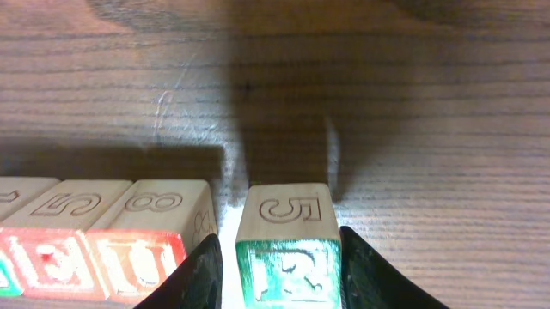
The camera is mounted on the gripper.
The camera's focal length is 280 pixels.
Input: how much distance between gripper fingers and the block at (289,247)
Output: I estimate 1.9 cm.
